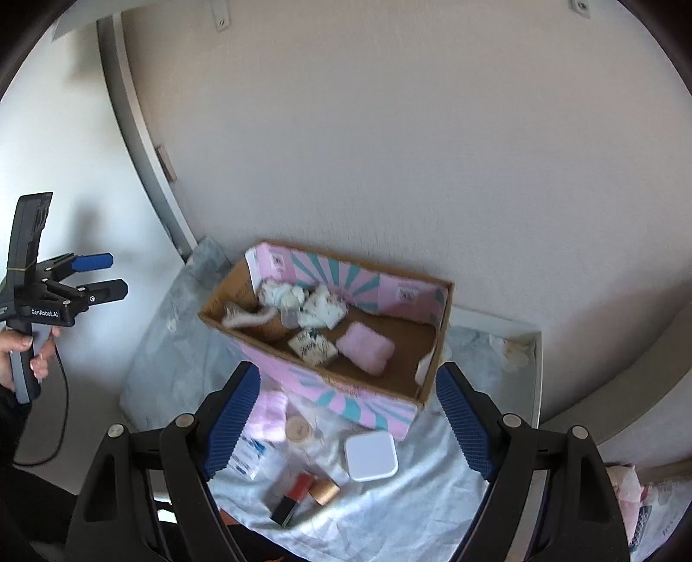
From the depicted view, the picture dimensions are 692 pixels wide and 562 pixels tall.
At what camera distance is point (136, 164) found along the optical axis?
1.108 feet

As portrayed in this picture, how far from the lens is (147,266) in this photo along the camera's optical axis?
0.407 m

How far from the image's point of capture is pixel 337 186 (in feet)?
0.998

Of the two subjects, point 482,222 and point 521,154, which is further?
point 482,222

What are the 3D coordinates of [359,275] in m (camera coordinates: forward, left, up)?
(0.357, -0.018, 0.023)

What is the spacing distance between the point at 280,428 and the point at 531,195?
367 millimetres

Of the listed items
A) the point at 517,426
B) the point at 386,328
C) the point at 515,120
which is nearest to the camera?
the point at 517,426

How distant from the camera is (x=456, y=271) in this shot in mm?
313

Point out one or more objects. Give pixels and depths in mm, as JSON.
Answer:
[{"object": "lipstick", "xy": [290, 496], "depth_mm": 233}, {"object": "white square case", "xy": [371, 454], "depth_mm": 276}, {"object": "printed packet", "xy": [312, 343], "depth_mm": 359}, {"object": "pink towel roll", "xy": [366, 348], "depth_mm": 331}, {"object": "open cardboard box", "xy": [346, 391], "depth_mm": 261}, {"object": "round lid", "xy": [299, 430], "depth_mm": 285}]

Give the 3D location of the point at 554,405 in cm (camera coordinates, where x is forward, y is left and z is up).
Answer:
(36.5, -40.8, -22.0)

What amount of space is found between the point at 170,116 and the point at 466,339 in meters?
0.598

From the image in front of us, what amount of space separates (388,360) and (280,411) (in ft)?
0.514

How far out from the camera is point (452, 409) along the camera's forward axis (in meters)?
0.093

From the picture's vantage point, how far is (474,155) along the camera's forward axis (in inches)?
8.16

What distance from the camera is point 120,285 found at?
0.189 m

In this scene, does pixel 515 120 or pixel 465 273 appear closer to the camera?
pixel 515 120

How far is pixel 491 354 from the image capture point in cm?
34.5

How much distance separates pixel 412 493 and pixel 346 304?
0.914 feet
